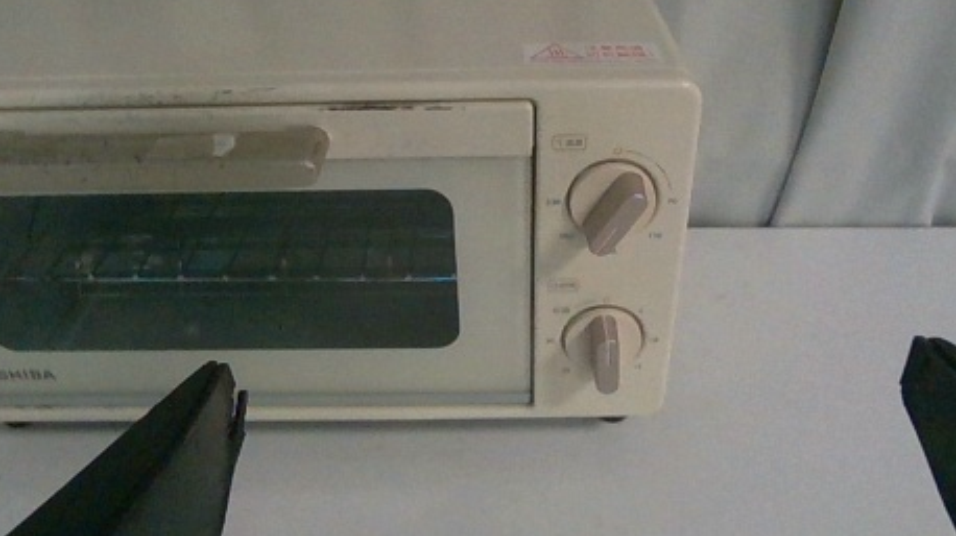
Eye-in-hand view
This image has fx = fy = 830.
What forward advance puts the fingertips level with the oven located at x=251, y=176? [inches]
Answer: 7.0 inches from the fingertips.
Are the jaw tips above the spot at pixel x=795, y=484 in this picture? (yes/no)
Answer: Yes.
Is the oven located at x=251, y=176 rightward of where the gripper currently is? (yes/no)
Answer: No
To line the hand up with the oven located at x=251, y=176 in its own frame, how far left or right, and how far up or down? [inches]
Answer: It's 3.3 inches left and 2.9 inches down in the gripper's frame.
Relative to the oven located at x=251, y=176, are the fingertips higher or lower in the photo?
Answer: The fingertips are lower in the photo.
